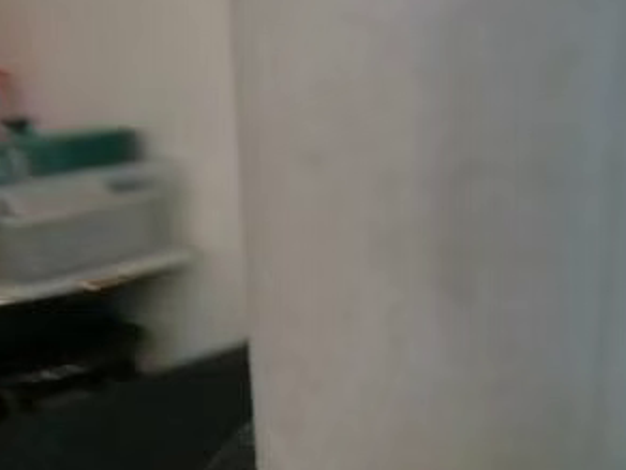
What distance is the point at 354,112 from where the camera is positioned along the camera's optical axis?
0.059 m

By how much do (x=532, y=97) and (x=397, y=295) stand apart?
0.052 ft

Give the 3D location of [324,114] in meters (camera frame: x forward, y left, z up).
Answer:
(0.060, -0.001, 0.008)

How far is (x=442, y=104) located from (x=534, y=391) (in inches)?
0.80

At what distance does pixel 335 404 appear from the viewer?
0.064 metres

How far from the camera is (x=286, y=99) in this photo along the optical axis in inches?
2.46

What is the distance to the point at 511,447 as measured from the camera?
0.195 feet

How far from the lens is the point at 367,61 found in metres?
0.057

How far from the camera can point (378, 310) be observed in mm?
61

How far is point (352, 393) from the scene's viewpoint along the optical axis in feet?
0.206

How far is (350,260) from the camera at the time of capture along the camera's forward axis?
6.1 centimetres

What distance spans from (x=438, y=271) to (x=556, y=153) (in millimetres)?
11

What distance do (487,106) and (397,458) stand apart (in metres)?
0.026

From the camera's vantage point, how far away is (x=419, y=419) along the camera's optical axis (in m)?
0.061

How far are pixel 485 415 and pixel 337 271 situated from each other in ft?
0.047

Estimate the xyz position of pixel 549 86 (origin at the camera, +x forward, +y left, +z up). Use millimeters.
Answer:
(54, -15, 9)

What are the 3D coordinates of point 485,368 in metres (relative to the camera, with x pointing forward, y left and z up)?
(0.059, -0.012, -0.009)
